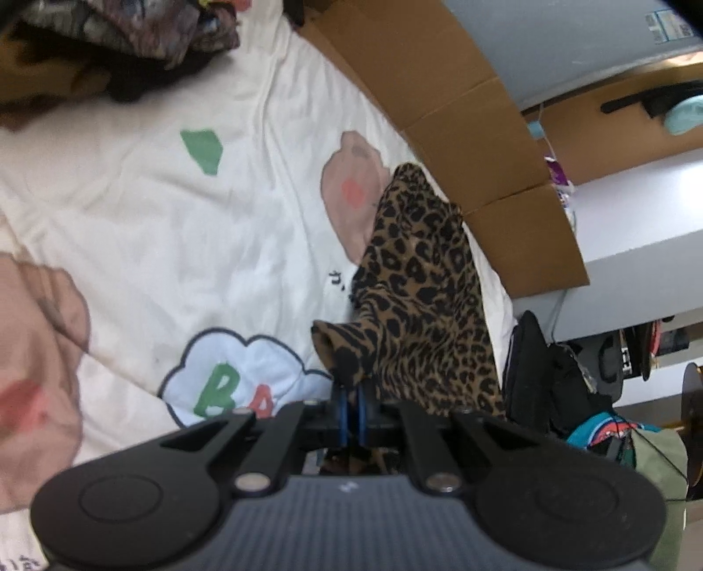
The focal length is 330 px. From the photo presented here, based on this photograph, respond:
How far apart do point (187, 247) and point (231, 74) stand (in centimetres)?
18.6

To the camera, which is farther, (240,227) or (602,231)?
(602,231)

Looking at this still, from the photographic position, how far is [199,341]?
0.192 m

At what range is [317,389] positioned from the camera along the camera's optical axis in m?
0.248

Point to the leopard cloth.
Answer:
(421, 307)

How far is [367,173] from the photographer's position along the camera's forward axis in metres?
0.370

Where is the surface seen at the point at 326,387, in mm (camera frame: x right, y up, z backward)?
(-18, -63, -255)

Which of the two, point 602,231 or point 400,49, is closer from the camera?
point 400,49

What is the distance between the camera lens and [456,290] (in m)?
0.406

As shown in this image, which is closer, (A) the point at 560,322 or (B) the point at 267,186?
(B) the point at 267,186

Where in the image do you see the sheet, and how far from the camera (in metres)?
[131, 229], 0.169 metres

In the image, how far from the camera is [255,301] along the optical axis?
9.05 inches

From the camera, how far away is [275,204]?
26.1 centimetres

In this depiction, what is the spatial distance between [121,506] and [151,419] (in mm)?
137

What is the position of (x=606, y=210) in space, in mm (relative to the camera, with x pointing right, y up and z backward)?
(599, 230, -557)

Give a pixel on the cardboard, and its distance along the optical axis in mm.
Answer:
(462, 114), 474 mm

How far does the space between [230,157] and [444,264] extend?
0.279 m

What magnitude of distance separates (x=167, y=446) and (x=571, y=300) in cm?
73.4

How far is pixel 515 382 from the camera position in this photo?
1.744 ft

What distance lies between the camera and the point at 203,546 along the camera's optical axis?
0.039m
